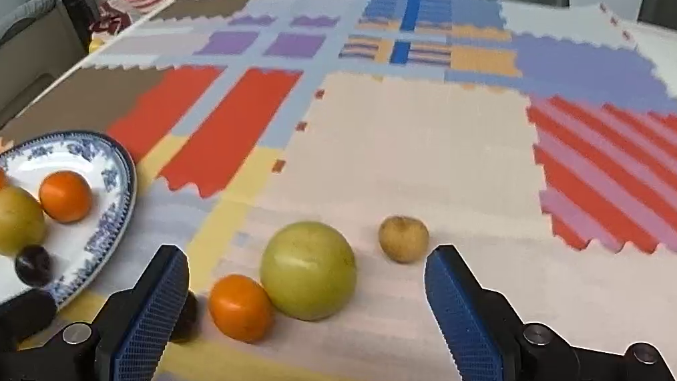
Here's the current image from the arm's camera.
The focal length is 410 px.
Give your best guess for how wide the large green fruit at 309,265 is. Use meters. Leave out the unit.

0.045

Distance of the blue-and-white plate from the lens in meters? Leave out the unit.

0.235

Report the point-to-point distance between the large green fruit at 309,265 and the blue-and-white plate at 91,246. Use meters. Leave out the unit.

0.152

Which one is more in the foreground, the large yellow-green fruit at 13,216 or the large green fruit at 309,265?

large green fruit

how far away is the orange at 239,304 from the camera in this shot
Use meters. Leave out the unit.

0.179

